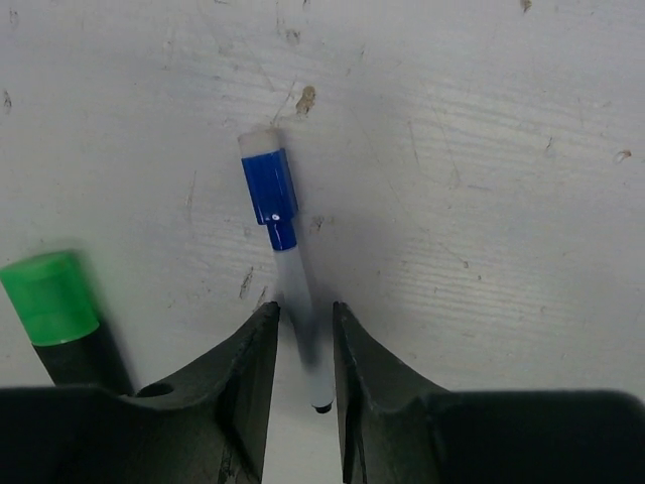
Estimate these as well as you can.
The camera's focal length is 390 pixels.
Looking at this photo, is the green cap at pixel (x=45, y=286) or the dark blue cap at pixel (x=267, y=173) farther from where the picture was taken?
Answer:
The green cap is further.
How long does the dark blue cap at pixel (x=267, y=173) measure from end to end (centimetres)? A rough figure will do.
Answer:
around 3 centimetres
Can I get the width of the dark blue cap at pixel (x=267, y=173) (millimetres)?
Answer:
My estimate is 14 millimetres.
